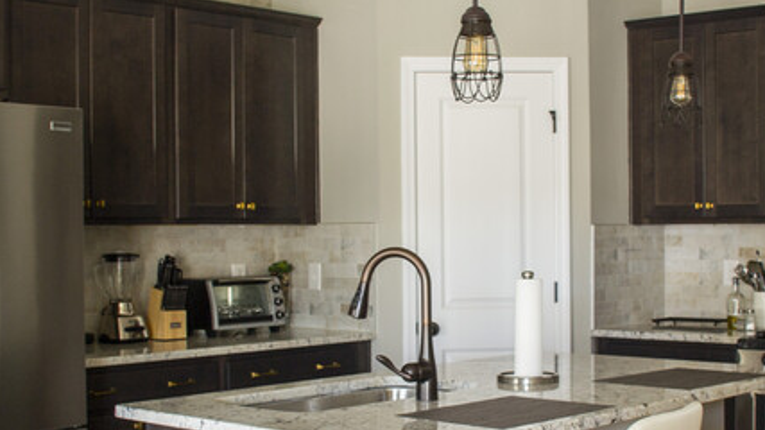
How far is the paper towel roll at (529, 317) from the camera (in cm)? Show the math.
Edge pixels: (529, 270), (529, 378)
Physical span ≈ 30.0 cm
Span in pixels = 378 - 270 = 108 px
Focal length ≈ 1220 px
Distance = focal length · physical span / span in pixels = 1220 · 30.0 / 108 = 338.9 cm
